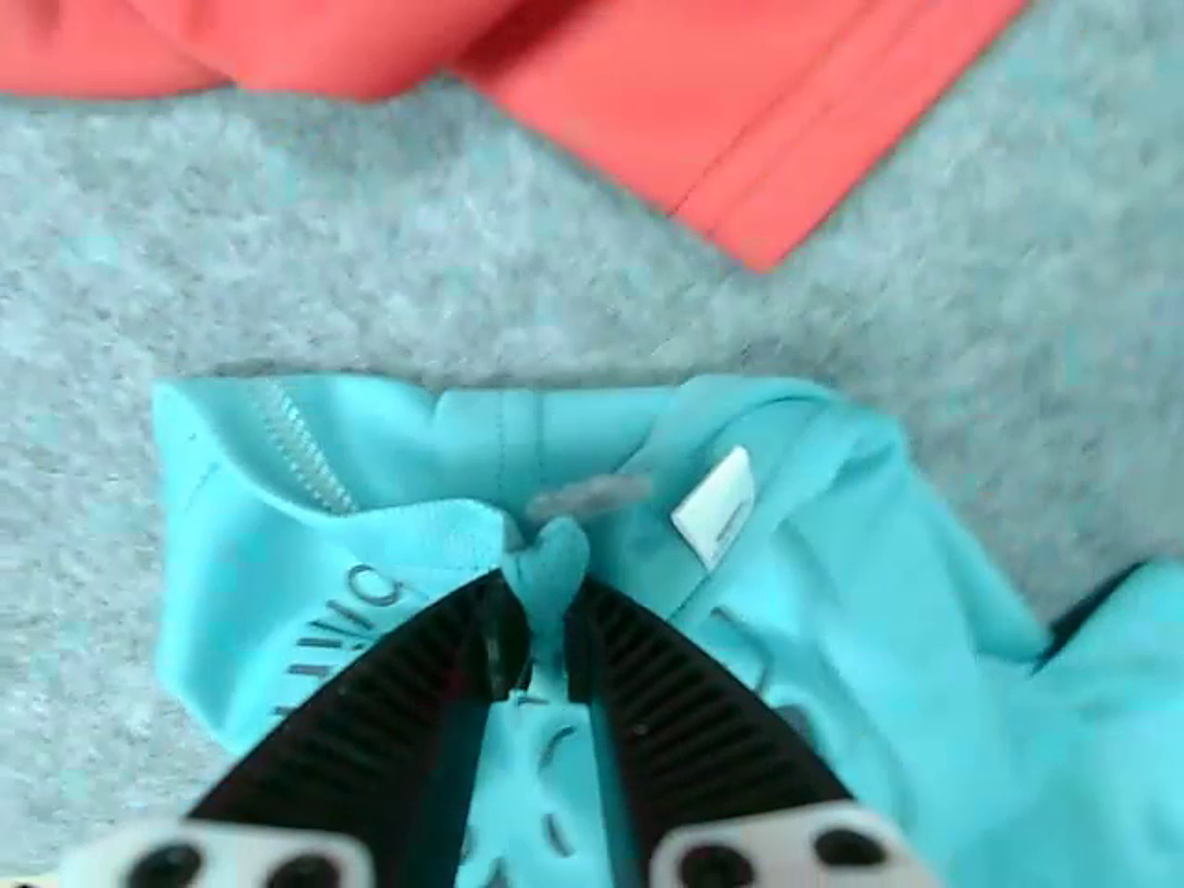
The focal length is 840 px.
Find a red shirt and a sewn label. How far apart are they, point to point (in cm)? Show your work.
Red shirt: at (742, 111), depth ≈ 13.1 cm
Sewn label: at (713, 502), depth ≈ 14.4 cm
Difference in the image plane ≈ 6.1 cm
Depth difference = 14.4 - 13.1 = 1.3 cm
Distance = sqrt(difference in the image plane^2 + depth difference^2) = sqrt(6.1^2 + 1.3^2) = 6.2 cm
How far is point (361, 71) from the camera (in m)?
0.115
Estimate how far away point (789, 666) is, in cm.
15.4
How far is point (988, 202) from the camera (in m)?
0.144
